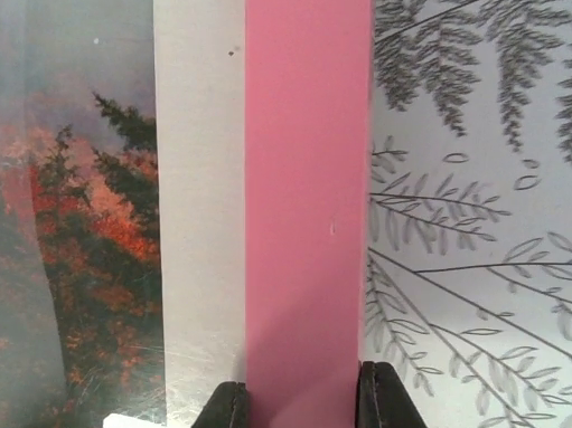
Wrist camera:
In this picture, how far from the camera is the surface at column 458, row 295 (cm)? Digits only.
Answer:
11.7
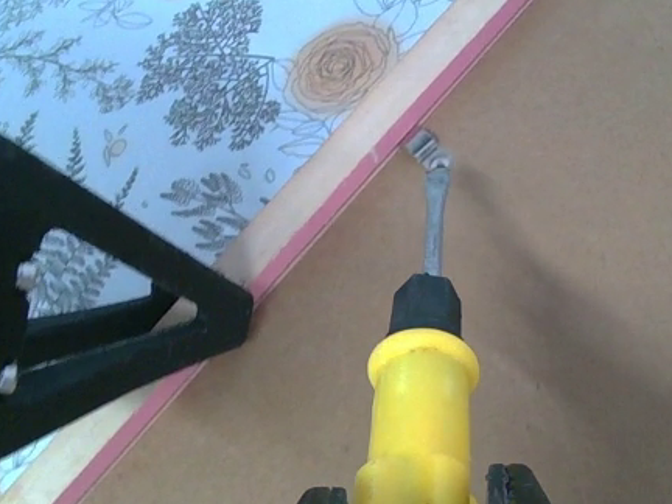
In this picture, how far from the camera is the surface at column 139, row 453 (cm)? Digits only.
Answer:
18.6
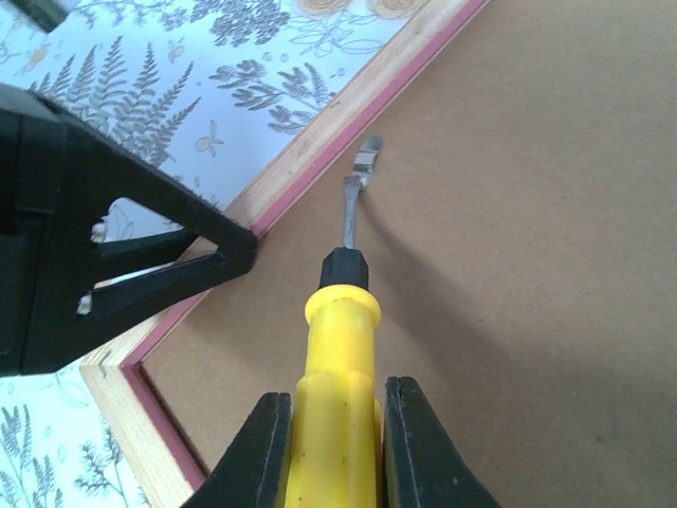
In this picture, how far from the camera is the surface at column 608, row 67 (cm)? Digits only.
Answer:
15.9
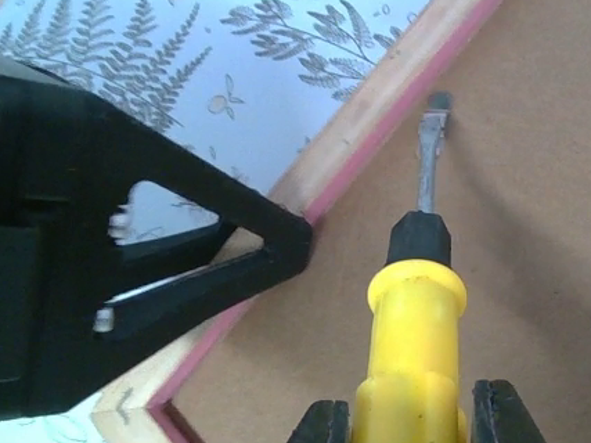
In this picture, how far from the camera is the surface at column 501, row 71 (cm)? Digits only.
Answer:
17.5
